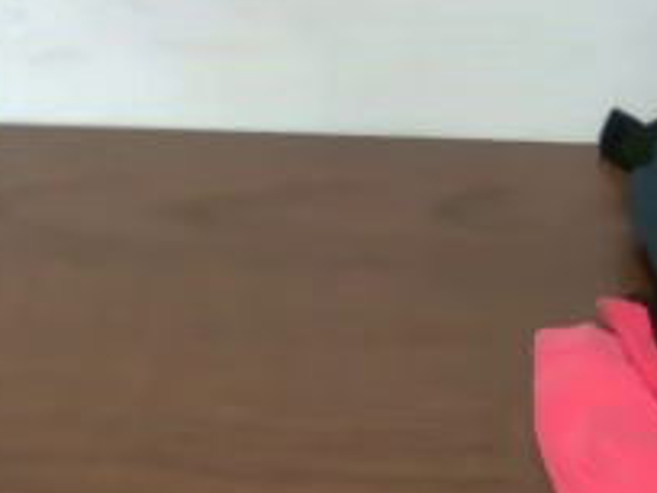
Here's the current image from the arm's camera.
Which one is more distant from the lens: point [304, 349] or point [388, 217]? point [388, 217]
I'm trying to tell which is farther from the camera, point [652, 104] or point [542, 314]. point [652, 104]
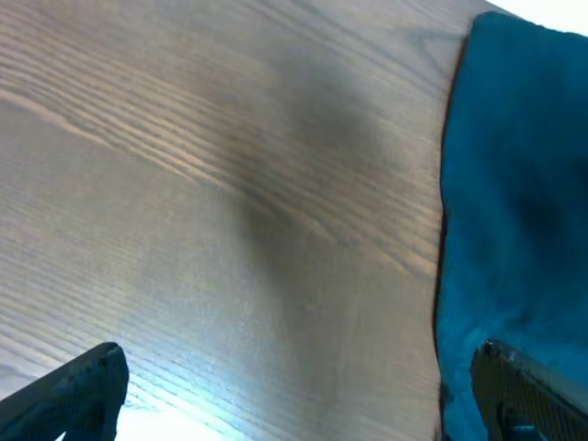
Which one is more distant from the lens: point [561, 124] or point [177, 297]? point [561, 124]
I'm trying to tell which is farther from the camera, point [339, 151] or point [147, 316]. point [339, 151]
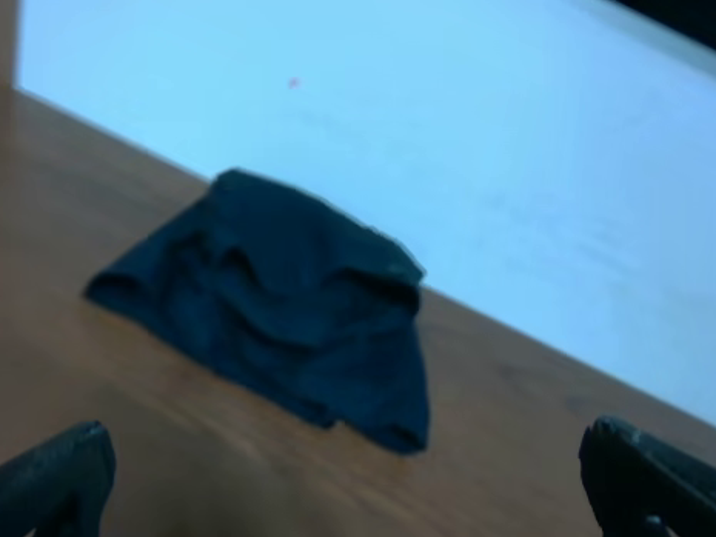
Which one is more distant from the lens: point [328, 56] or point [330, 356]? point [328, 56]
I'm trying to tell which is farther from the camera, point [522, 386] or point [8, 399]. point [522, 386]
